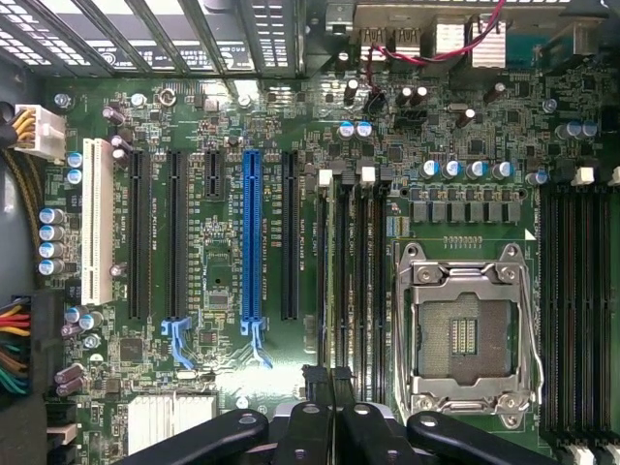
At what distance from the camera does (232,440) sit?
8.5 cm

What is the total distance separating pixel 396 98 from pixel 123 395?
221 mm

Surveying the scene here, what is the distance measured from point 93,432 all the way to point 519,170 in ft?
0.907

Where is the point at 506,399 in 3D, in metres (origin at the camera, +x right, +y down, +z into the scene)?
(0.107, 0.088, 0.205)

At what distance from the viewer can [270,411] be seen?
0.208 m

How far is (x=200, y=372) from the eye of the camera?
207mm

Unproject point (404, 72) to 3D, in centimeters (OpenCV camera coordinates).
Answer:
(5.3, -9.1, 21.0)

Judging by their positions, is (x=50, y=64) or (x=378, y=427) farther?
(x=50, y=64)

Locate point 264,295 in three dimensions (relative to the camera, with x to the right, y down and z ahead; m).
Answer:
(-0.024, 0.032, 0.208)

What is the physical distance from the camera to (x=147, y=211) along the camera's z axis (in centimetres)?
20.6

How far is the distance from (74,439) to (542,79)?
0.328 meters

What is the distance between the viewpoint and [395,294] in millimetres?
207

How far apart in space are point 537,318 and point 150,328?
0.213 meters

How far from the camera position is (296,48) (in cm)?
17.9

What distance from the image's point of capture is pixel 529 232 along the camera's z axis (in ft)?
0.694

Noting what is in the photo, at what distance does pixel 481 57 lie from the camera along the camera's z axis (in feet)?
0.599

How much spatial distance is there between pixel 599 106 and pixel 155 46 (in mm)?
240

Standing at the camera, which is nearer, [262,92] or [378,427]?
[378,427]

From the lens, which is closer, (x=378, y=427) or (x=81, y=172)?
(x=378, y=427)

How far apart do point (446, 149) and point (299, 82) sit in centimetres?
8.9

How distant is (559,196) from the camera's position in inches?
8.21
